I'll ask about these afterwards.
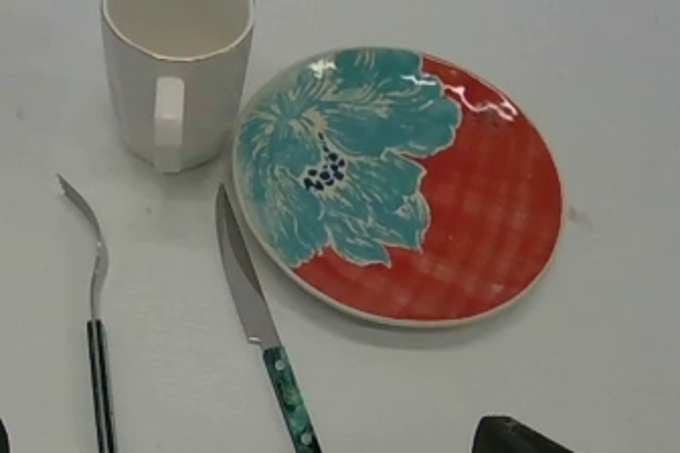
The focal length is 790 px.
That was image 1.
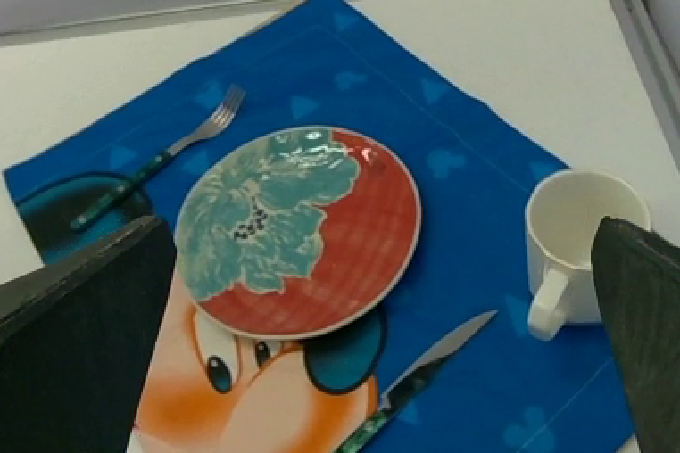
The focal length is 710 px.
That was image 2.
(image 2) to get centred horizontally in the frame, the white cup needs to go left.
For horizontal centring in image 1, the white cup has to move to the right.
